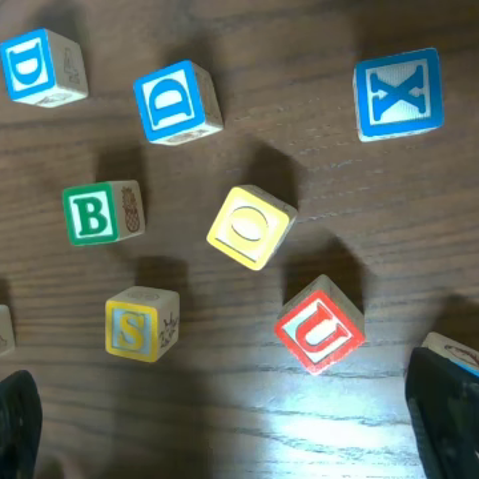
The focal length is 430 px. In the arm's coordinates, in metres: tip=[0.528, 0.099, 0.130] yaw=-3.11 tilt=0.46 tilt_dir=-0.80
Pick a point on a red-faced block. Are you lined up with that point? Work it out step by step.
Red-faced block: pixel (321, 333)
Where the gripper would land: (292, 281)
Error right in the image ≈ 0.017 m
Error up in the image ≈ -0.017 m
Image right, in the arm's axes = (cos(yaw), sin(yaw)) = (cos(-3.11), sin(-3.11)) = (-1.000, -0.032)
Image up, in the arm's axes = (-sin(yaw), cos(yaw)) = (0.032, -1.000)
Move = error right × image right + error up × image up = 0.017 × (-1.000, -0.032) + (-0.017) × (0.032, -1.000) = (-0.018, 0.016) m
Goal = tip + move = (0.528, 0.099) + (-0.018, 0.016) = (0.510, 0.115) m
Length of the move = √((-0.018)² + 0.016²) = 0.024 m
Lined up (within 0.02 m)? 0.024 ≥ 0.02, so no
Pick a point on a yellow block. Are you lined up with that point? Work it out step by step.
Yellow block: pixel (131, 318)
Where the gripper would land: (292, 281)
Error right in the image ≈ -0.077 m
Error up in the image ≈ -0.019 m
Image right, in the arm's axes = (cos(yaw), sin(yaw)) = (cos(-3.11), sin(-3.11)) = (-1.000, -0.032)
Image up, in the arm's axes = (-sin(yaw), cos(yaw)) = (0.032, -1.000)
Move = error right × image right + error up × image up = -0.077 × (-1.000, -0.032) + (-0.019) × (0.032, -1.000) = (0.076, 0.021) m
Goal = tip + move = (0.528, 0.099) + (0.076, 0.021) = (0.604, 0.120) m
Length of the move = √(0.076² + 0.021²) = 0.079 m
Lined up (within 0.02 m)? 0.079 ≥ 0.02, so no
